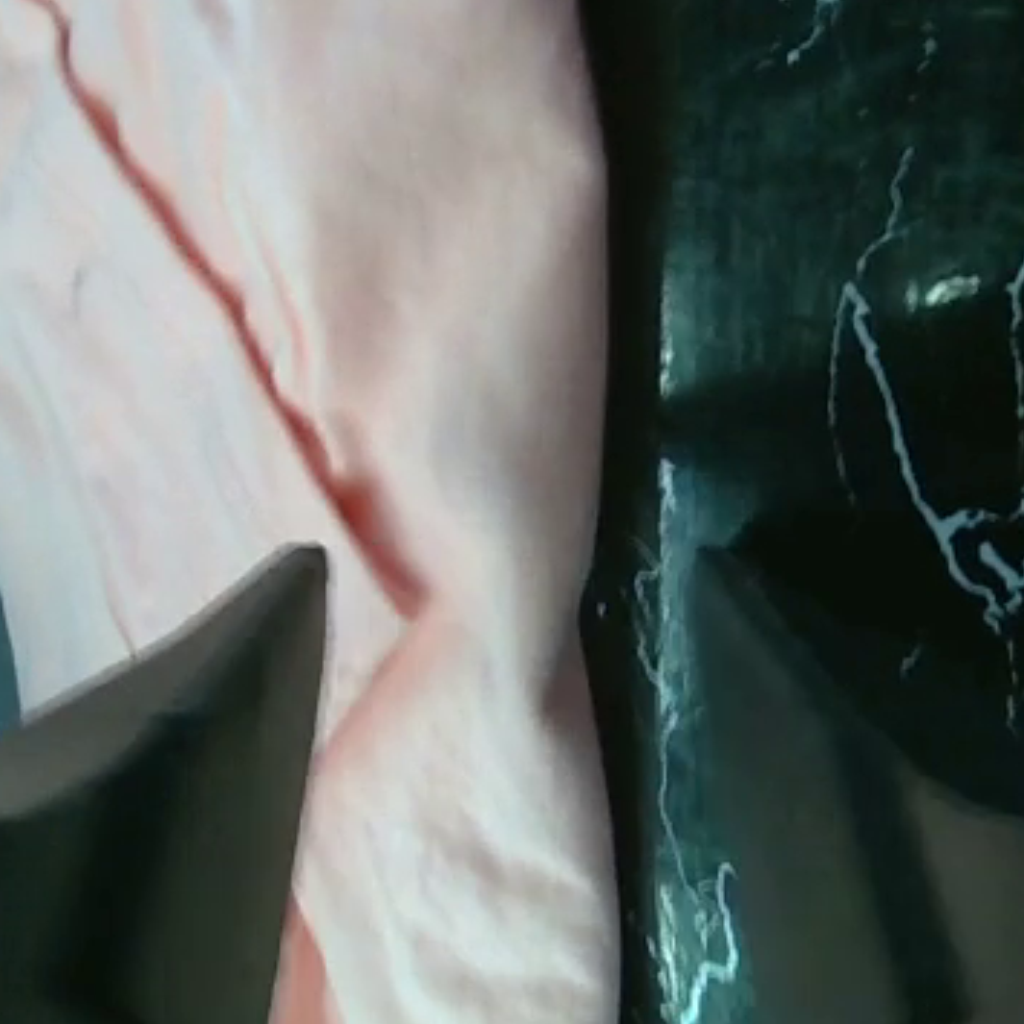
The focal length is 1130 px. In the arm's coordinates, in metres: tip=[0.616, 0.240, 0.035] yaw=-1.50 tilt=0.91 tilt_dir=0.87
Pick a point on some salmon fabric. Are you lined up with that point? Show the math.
Salmon fabric: pixel (258, 139)
Where the gripper would land, going straight down: (564, 541)
Error right in the image: about -0.049 m
Error up in the image: about 0.054 m
Image right, in the arm's axes = (cos(yaw), sin(yaw)) = (cos(-1.50), sin(-1.50)) = (0.071, -0.997)
Image up, in the arm's axes = (-sin(yaw), cos(yaw)) = (0.997, 0.071)
Move = error right * image right + error up * image up = -0.049 * (0.071, -0.997) + 0.054 * (0.997, 0.071) = (0.050, 0.053) m
New position = tip + move = (0.616, 0.240) + (0.050, 0.053) = (0.666, 0.293) m
Length of the move = sqrt(0.050^2 + 0.053^2) = 0.073 m
Lined up (within 0.02 m)? 0.073 >= 0.02, so no
